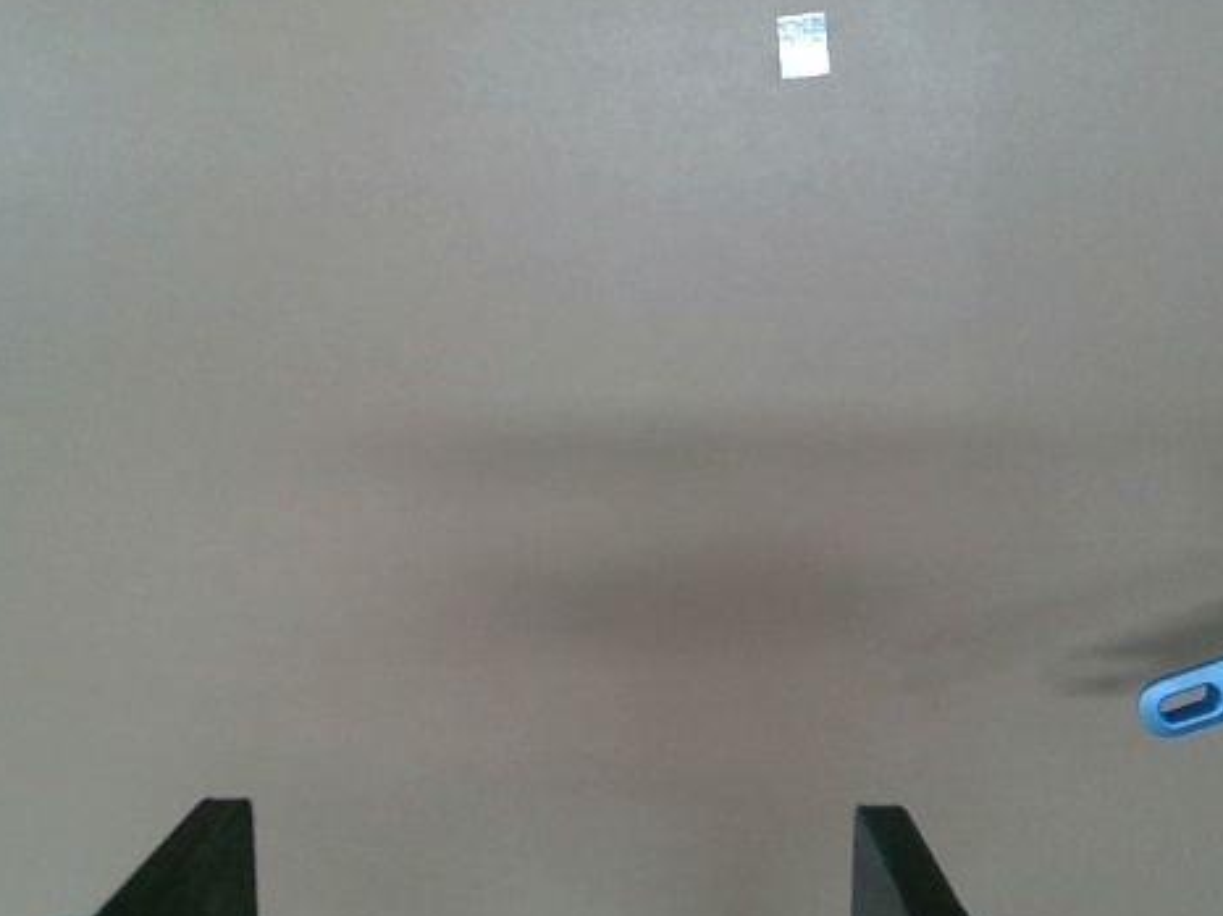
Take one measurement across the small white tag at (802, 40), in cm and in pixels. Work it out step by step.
Real size ≈ 3.2 cm
Edge pixels: (800, 13), (806, 78)
Apparent size = √((806 - 800)² + (78 - 13)²) = 65 px
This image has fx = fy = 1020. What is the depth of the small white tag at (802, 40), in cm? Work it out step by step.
Distance from the camera = focal length · real size / apparent size = 1020 · 3.2 / 65 = 50.2 cm
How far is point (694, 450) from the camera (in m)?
0.568
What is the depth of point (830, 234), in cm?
53.6
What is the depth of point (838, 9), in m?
0.512
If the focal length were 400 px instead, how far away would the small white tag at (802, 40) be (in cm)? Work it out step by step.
Distance from the camera = focal length · real size / apparent size = 400 · 3.2 / 65 = 19.7 cm
